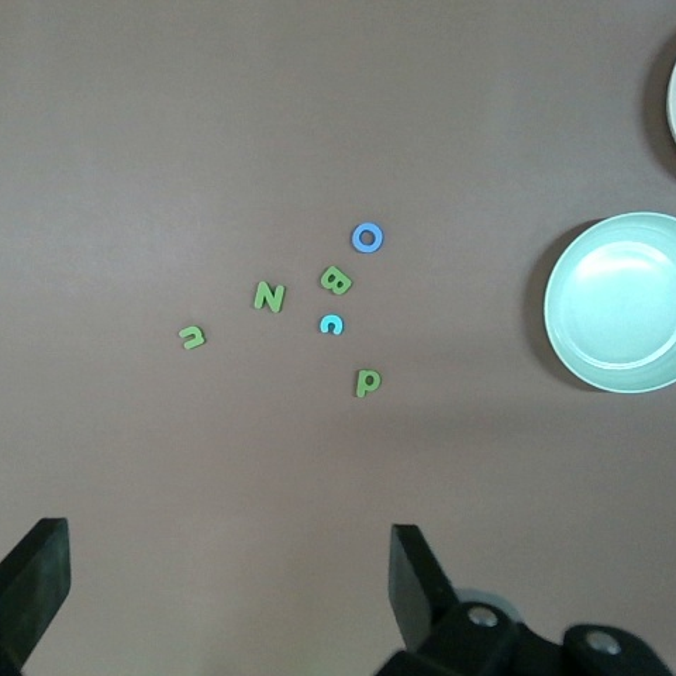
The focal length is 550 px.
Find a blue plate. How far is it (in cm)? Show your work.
Location: (628, 295)
Endpoints: (627, 214), (627, 392)
Span in pixels = 392 - 214 = 178 px
Real span ~ 19.7 cm
Distance from the camera = focal length * real span / span in pixels = 550 * 19.7 / 178 = 60.9 cm
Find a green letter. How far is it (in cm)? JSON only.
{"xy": [268, 296], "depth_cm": 63.1}
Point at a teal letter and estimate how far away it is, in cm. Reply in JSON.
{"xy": [368, 379], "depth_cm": 63.9}
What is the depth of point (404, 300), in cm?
62.8
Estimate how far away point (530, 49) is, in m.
0.594
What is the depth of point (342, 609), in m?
0.672
